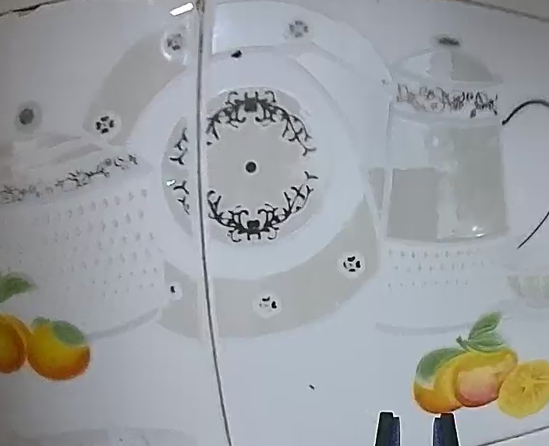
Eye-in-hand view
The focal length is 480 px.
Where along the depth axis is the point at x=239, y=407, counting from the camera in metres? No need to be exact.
0.22

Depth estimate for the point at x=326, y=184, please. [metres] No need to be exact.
0.22

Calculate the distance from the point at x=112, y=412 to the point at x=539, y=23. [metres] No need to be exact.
0.30

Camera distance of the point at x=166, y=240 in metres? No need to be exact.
0.21

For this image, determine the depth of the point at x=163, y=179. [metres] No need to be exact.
0.21

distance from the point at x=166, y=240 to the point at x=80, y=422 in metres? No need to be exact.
0.10

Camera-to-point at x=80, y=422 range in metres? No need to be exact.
0.21

